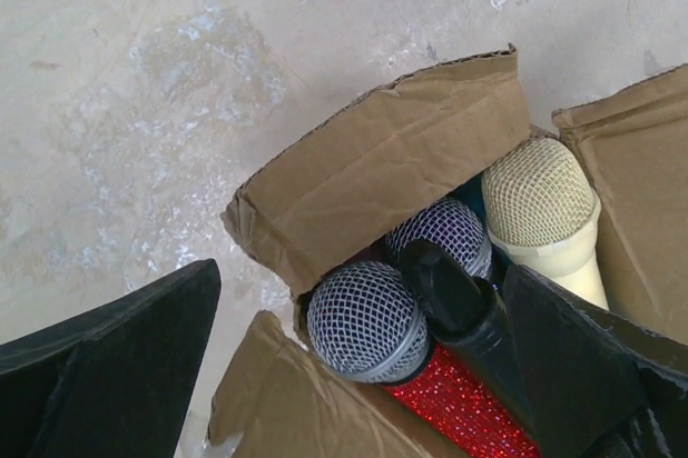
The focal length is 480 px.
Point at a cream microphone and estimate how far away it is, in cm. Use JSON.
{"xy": [540, 199], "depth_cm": 18.8}
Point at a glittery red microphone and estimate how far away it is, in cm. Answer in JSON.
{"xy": [373, 344], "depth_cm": 18.6}
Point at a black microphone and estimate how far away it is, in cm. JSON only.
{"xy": [459, 299], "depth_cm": 18.0}
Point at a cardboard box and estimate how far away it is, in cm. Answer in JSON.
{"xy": [665, 140], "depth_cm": 18.1}
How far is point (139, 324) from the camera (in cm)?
9.8
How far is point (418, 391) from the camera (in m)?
0.204
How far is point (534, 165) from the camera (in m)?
0.188
